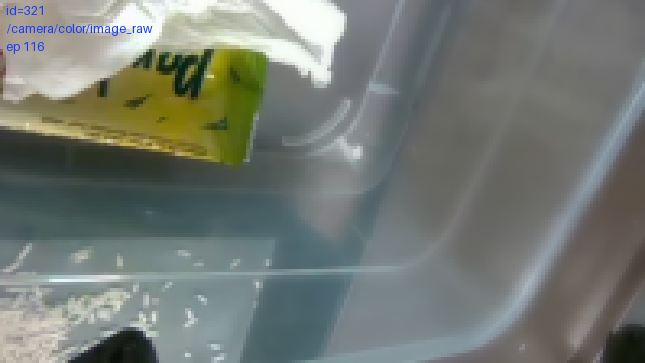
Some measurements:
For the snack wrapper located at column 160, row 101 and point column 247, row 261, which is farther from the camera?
Point column 247, row 261.
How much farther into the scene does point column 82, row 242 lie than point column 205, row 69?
4 centimetres.
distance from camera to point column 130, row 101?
15 centimetres.
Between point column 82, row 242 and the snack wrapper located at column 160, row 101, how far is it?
7 centimetres.
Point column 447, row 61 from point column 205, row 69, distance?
12 centimetres.
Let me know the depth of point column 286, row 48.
16 centimetres.
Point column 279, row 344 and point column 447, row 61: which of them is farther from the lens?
Point column 279, row 344.
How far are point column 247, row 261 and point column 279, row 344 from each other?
6 centimetres.
